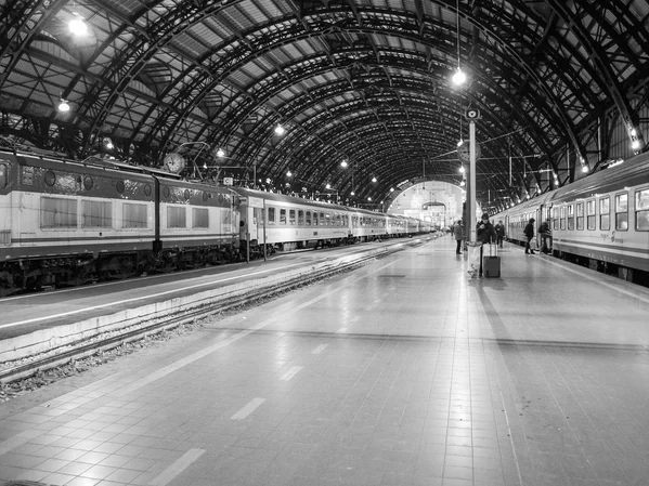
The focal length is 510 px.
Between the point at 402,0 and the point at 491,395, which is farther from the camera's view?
the point at 402,0

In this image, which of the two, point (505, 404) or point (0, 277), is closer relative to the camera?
point (505, 404)

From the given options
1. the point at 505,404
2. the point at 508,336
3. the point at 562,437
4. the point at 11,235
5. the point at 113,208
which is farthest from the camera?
the point at 113,208

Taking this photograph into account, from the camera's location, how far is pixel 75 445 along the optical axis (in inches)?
161

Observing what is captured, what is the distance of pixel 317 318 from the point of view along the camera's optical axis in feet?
31.5

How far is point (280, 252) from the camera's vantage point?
32.9m

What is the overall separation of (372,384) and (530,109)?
122 feet

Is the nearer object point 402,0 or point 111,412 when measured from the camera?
point 111,412

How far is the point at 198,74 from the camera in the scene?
129 ft

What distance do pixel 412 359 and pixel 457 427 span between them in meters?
2.21

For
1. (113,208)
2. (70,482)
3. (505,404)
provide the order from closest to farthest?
(70,482), (505,404), (113,208)

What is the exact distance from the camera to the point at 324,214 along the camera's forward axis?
131ft

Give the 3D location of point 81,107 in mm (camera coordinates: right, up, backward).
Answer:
(-16094, 8980, -33888)

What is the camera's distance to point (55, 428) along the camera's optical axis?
4470 mm

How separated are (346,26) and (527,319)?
96.6 feet

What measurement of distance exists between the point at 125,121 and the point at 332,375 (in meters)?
38.5

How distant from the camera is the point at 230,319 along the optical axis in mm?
9779

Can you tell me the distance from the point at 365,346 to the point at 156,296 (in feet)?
19.1

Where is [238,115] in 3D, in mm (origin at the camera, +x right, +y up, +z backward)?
(-7713, 11516, -46054)

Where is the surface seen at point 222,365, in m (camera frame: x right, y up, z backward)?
(-1.29, -1.55, -6.46)

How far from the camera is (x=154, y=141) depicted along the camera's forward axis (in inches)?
1714

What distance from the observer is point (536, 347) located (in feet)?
23.2

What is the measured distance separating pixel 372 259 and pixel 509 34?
1470cm
